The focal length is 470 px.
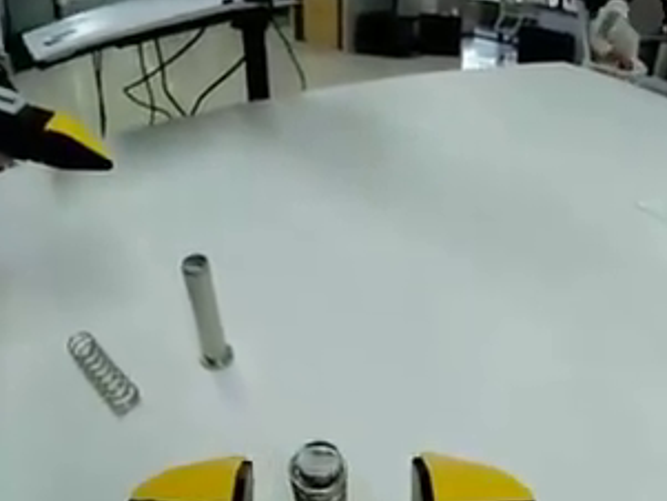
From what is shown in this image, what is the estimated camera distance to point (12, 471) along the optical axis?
0.156 metres

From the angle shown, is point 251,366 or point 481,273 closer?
point 251,366

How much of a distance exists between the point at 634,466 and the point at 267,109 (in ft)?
1.768

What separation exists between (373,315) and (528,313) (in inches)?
3.44

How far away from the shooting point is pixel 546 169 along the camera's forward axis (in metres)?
0.411

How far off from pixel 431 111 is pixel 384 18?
15.317 ft

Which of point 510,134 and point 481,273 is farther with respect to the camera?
point 510,134

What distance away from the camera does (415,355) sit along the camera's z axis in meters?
0.222

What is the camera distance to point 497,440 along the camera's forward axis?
17.8cm

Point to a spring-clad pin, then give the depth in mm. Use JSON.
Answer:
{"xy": [317, 495], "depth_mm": 117}

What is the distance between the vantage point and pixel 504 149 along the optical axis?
1.487ft

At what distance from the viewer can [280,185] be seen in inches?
15.09

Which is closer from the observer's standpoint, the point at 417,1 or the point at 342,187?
the point at 342,187

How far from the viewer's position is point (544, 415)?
18.6cm

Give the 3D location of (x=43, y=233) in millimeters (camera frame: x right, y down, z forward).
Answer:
(-234, -14, 329)

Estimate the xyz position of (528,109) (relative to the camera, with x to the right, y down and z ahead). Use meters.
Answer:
(0.267, -0.192, 0.585)

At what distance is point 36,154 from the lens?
22.7 cm

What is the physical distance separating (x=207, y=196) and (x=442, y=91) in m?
0.418
